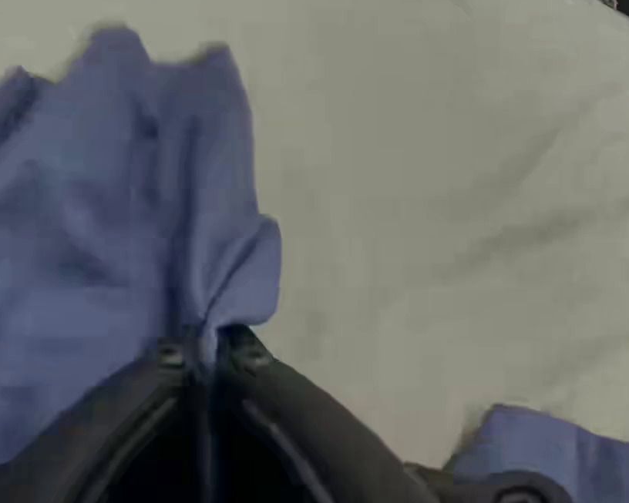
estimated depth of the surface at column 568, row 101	34.8 cm
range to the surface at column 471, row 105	29.0 cm
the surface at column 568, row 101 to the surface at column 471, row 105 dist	13.8 cm
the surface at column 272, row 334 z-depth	16.5 cm
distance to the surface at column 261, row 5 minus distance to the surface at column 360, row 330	10.6 cm
